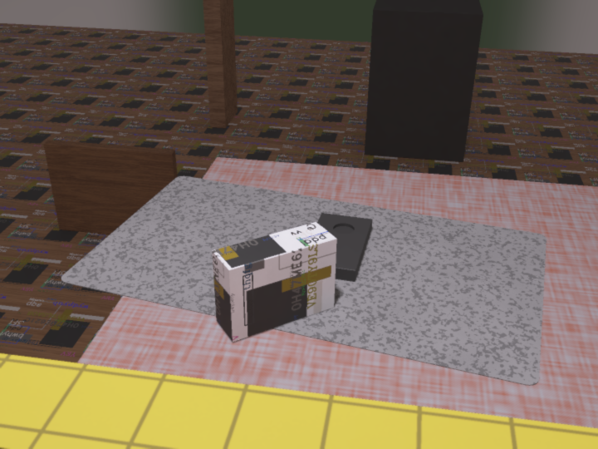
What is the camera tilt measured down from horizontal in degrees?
29°.

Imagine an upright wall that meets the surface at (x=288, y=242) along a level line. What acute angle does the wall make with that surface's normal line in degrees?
0°.

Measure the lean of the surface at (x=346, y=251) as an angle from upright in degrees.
90°.

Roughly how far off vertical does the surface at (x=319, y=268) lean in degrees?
0°.

